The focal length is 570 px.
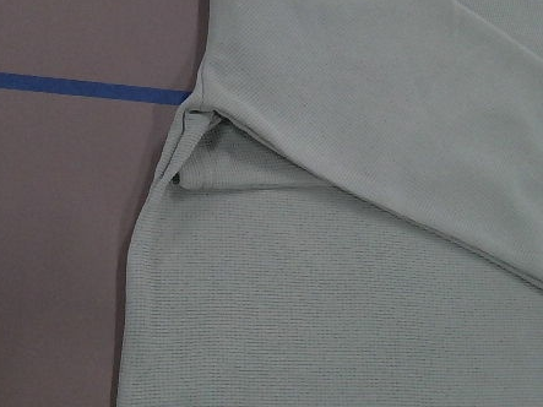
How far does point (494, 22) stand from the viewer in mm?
421

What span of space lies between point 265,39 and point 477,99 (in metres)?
0.15

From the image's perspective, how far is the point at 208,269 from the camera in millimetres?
325

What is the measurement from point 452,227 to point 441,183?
0.096ft

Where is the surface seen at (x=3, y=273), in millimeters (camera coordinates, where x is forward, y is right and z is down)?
(300, -146, 38)

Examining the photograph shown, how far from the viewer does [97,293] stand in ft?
1.01

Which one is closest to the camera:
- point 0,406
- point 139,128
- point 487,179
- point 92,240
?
point 0,406

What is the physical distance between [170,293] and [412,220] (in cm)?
15.5

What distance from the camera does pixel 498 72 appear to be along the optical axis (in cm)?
40.8

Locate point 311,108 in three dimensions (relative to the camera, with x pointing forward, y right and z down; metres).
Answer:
(0.366, 0.025, -0.060)

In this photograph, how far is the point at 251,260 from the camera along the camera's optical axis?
0.33 metres

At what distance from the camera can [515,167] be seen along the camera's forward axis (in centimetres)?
38.7

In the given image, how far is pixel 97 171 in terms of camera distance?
1.079 ft

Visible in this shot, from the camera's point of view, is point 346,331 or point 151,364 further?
point 346,331

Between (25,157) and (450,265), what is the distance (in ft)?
0.86

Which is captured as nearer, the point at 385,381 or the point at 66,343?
the point at 66,343

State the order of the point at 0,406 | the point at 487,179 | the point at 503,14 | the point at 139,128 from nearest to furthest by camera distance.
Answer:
1. the point at 0,406
2. the point at 139,128
3. the point at 487,179
4. the point at 503,14

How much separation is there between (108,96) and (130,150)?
0.121 feet

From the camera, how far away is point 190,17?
1.226 feet

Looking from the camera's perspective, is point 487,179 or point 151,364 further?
point 487,179

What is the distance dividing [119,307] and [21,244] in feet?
0.21

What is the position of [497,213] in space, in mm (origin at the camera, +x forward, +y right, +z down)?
(372, 143, 7)

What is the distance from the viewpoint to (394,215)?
0.36 meters
